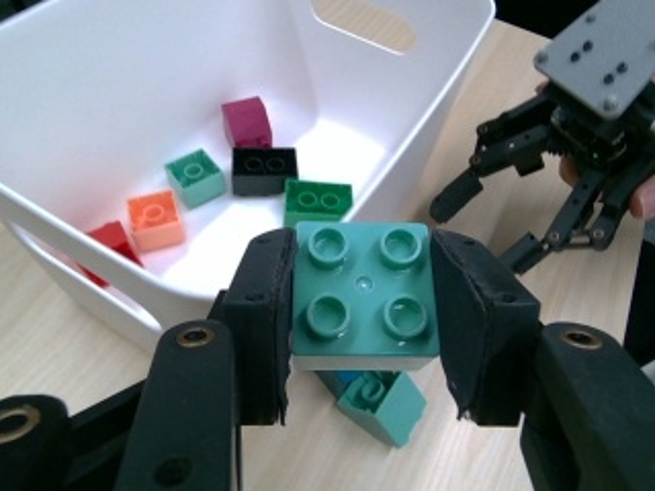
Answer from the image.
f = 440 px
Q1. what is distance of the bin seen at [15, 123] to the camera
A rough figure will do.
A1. The bin seen at [15, 123] appears at a camera distance of 21 centimeters.

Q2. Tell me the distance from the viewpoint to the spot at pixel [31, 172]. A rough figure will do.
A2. Measured from the camera, the spot at pixel [31, 172] is 23 centimeters away.

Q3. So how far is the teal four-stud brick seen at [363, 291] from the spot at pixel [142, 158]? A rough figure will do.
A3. The spot at pixel [142, 158] lies at a distance from the teal four-stud brick seen at [363, 291] of about 26 centimeters.

